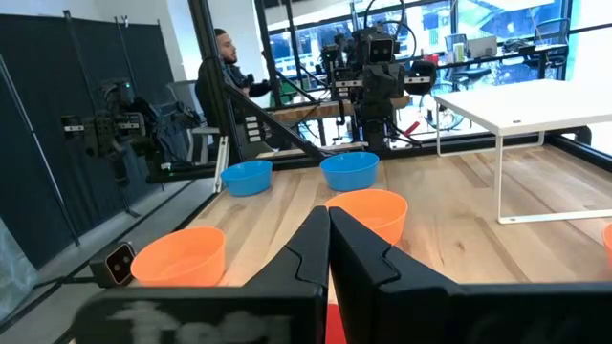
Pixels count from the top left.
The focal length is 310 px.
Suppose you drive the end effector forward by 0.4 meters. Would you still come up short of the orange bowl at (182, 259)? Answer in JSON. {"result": false}
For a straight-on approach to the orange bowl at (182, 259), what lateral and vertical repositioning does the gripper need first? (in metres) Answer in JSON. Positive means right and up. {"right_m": -0.189, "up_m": -0.225}
